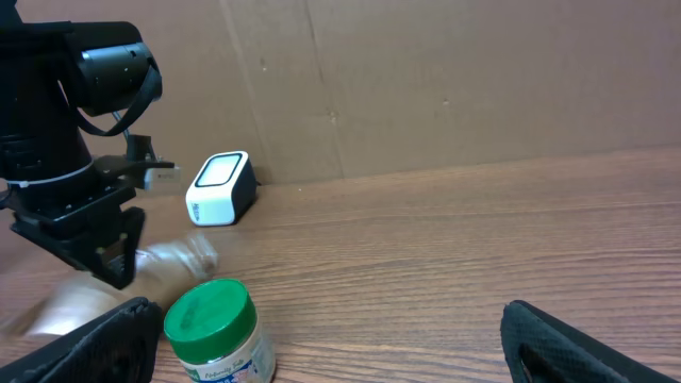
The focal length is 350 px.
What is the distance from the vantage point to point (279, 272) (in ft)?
1.42

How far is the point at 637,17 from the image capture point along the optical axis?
0.46 meters

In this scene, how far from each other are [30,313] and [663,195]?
825 mm

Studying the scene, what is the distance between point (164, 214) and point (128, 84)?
0.46 m

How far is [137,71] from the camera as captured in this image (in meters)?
0.28

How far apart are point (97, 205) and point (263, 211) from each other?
0.33m

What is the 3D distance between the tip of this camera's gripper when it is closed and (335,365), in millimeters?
234

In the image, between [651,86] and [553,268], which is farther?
[651,86]

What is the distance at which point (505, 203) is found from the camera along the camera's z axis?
0.47 meters

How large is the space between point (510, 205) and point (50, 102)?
0.49 m

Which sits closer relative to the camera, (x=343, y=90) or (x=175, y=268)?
(x=175, y=268)

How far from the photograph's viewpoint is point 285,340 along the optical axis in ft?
1.09

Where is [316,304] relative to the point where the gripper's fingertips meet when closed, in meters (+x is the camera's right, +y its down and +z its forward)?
(-0.022, 0.088, 0.273)

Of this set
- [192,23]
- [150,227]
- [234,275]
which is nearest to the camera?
[234,275]

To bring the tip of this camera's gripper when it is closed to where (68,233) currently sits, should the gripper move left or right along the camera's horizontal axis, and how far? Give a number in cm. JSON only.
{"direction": "left", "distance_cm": 20.6}

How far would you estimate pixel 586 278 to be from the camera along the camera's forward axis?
324 millimetres

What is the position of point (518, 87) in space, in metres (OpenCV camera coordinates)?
(0.278, -0.157, 0.526)

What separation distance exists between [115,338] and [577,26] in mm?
611

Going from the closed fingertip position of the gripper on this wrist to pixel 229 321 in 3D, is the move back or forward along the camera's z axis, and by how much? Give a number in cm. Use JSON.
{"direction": "forward", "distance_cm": 15.6}

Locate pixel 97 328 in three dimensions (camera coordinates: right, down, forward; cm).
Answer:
(-5.1, 2.9, 7.3)

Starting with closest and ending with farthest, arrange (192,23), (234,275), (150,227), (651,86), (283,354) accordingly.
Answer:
(283,354), (234,275), (651,86), (192,23), (150,227)

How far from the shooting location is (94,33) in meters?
0.26

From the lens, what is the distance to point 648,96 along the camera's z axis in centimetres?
49.4

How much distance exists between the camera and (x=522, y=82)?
52.1 centimetres

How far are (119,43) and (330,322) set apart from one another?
30.9 cm

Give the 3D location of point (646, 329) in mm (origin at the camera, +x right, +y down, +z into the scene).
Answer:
(242, 109, 268)

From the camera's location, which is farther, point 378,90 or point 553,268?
point 378,90
